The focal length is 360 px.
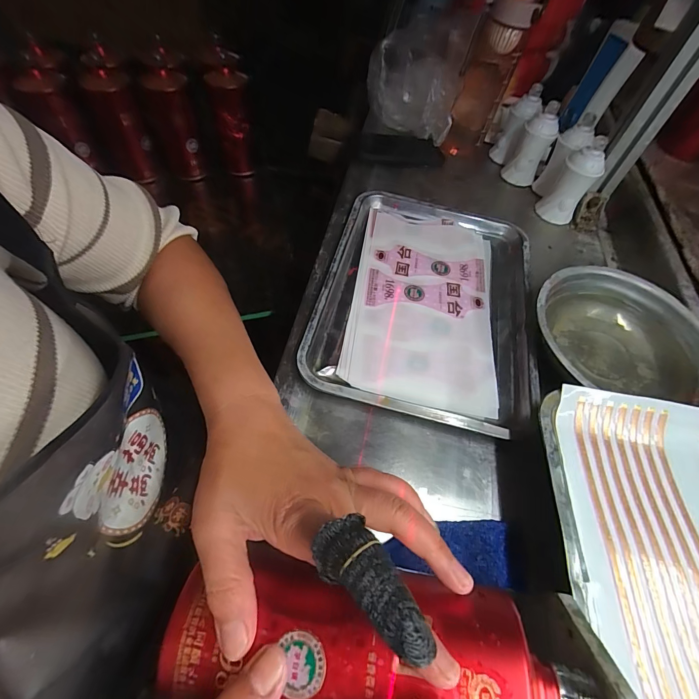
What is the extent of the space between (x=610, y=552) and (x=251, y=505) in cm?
27.9

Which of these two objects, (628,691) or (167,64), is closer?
(628,691)

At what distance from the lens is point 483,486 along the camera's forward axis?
34.3 centimetres

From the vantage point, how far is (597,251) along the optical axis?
56.2 cm

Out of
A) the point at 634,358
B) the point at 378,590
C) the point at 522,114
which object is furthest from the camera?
the point at 522,114

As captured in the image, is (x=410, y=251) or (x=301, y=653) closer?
(x=301, y=653)

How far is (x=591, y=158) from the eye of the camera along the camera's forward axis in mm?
518

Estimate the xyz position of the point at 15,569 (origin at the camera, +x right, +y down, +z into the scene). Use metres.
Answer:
(-0.157, 0.104, 0.169)

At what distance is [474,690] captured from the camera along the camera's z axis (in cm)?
15.4

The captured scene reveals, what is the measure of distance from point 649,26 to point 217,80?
681 mm

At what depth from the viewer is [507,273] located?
19.01 inches

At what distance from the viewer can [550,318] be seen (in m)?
0.446

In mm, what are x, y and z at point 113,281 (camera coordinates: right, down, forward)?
(-188, -54, 285)

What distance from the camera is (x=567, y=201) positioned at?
560 mm

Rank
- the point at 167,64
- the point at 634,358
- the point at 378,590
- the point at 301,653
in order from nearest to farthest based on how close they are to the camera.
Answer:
the point at 378,590 → the point at 301,653 → the point at 634,358 → the point at 167,64

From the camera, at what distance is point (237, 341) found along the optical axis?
27.6 centimetres

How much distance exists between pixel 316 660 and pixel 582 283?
486 mm

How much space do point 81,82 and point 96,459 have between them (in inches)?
33.34

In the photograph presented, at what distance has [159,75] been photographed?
0.677m

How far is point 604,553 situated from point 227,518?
283 mm

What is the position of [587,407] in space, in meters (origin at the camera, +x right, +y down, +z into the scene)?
(0.216, 0.053, 0.325)

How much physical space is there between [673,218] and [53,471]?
79.0 cm

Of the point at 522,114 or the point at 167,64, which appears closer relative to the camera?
the point at 522,114
